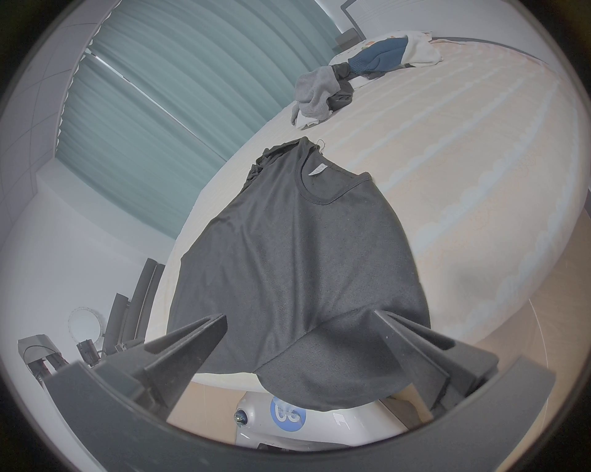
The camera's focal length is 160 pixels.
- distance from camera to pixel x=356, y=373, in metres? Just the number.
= 0.09
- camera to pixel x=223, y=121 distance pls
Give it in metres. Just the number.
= 1.23
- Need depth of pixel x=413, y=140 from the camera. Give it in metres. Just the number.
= 0.16
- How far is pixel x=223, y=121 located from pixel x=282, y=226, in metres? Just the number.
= 1.61
